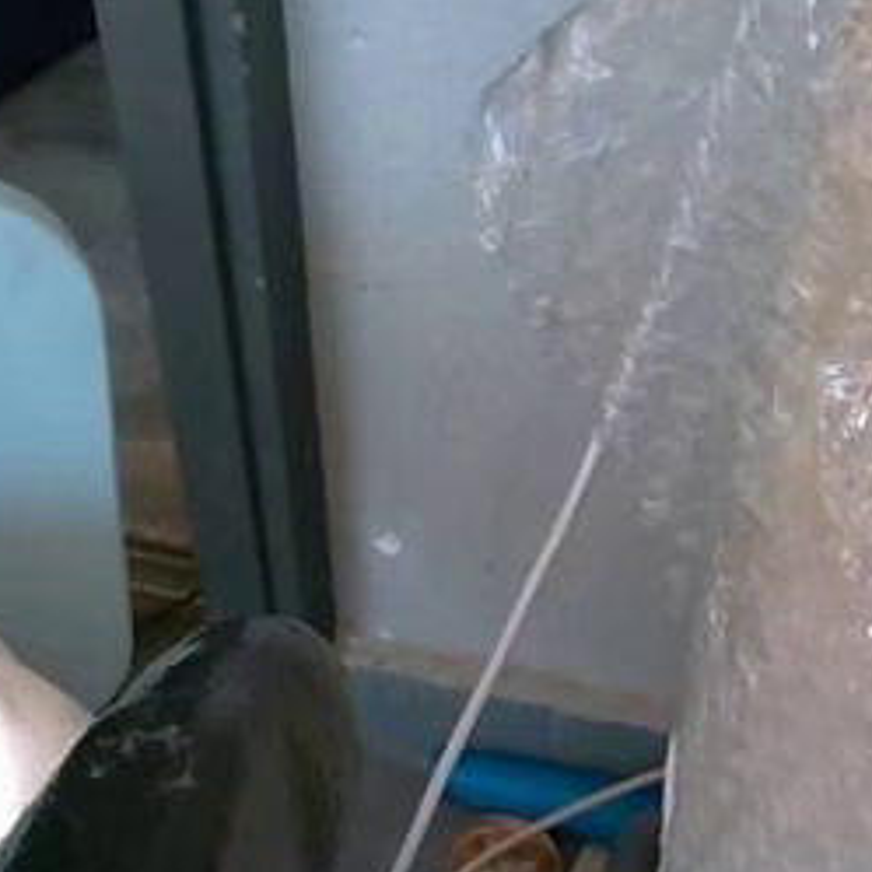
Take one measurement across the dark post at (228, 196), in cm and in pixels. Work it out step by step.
True span ≈ 9.2 cm
Edge pixels: (132, 209), (295, 187)
Span in pixels = sqrt((295 - 132)^2 + (209 - 187)^2) = 164 px
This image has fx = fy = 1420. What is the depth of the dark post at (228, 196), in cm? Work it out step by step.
Depth = focal length * true span / span in pixels = 1420 * 9.2 / 164 = 79.7 cm
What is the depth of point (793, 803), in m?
0.210
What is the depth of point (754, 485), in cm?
19.4
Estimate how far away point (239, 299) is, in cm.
83.7
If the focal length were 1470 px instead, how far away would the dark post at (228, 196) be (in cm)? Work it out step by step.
Depth = focal length * true span / span in pixels = 1470 * 9.2 / 164 = 82.5 cm
